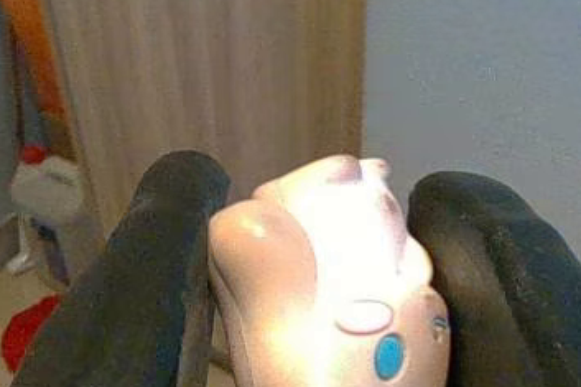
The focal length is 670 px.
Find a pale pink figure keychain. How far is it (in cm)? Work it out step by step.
Location: (326, 317)
Edges: (233, 375), (445, 307)
Apparent span = sqrt((445 - 233)**2 + (375 - 307)**2) = 223 px
Real span ~ 2.6 cm
Distance from the camera = focal length * real span / apparent span = 670 * 2.6 / 223 = 7.8 cm
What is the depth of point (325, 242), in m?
0.08
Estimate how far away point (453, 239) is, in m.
0.08
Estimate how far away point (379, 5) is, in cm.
36.7
